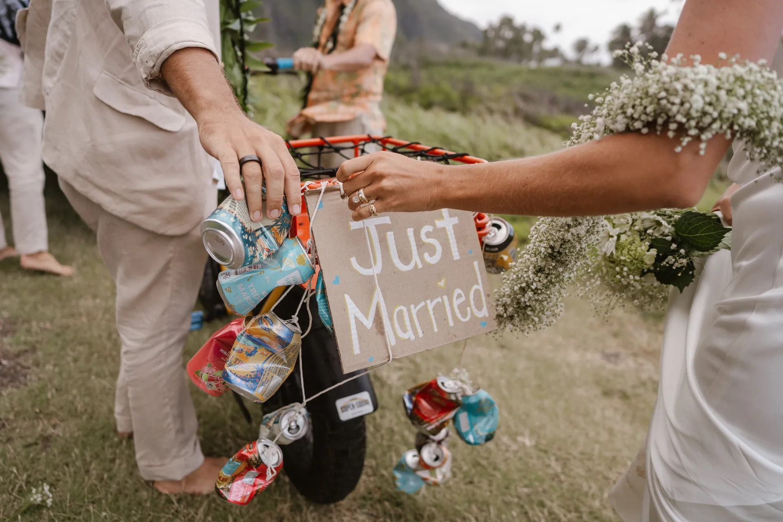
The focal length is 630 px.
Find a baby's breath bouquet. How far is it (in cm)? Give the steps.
Pixel: (649, 256)
Edges: (578, 292), (719, 220)
Apparent size = √((719 - 578)² + (292 - 220)²) = 158 px
Physical size ≈ 26.6 cm
Distance from the camera = focal length · physical size / apparent size = 630 · 26.6 / 158 = 106.1 cm
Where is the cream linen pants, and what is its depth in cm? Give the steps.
Pixel: (151, 337)
Edges: (137, 226), (172, 480)
Apparent size = √((172 - 137)² + (480 - 226)²) = 256 px
Physical size ≈ 48.3 cm
Distance from the camera = focal length · physical size / apparent size = 630 · 48.3 / 256 = 118.9 cm
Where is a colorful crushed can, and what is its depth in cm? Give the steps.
Pixel: (264, 277)
Edges: (223, 299), (307, 255)
Apparent size = √((307 - 223)² + (299 - 255)²) = 95 px
Physical size ≈ 12.5 cm
Distance from the camera = focal length · physical size / apparent size = 630 · 12.5 / 95 = 82.9 cm
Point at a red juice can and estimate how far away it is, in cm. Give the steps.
Pixel: (214, 359)
Edges: (200, 388), (234, 319)
Apparent size = √((234 - 200)² + (388 - 319)²) = 77 px
Physical size ≈ 11.6 cm
Distance from the camera = focal length · physical size / apparent size = 630 · 11.6 / 77 = 94.9 cm
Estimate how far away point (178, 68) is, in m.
0.876
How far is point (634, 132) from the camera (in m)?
0.746
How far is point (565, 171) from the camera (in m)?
0.753
